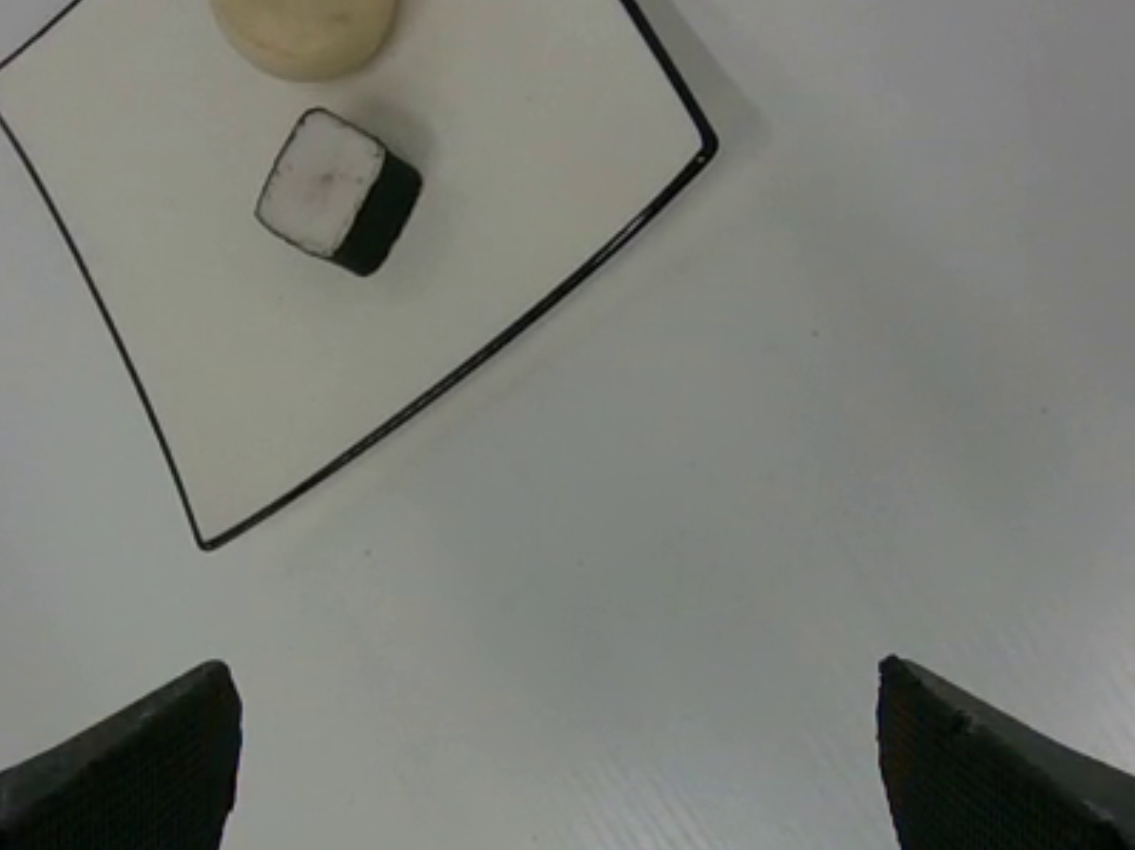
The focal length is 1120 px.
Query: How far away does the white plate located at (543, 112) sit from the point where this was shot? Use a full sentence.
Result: Relative to the camera, the white plate located at (543, 112) sits at a depth of 348 mm.
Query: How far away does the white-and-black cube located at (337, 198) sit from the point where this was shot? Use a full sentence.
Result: Relative to the camera, the white-and-black cube located at (337, 198) sits at a depth of 349 mm.
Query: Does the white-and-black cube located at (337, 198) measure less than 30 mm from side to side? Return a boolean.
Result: False
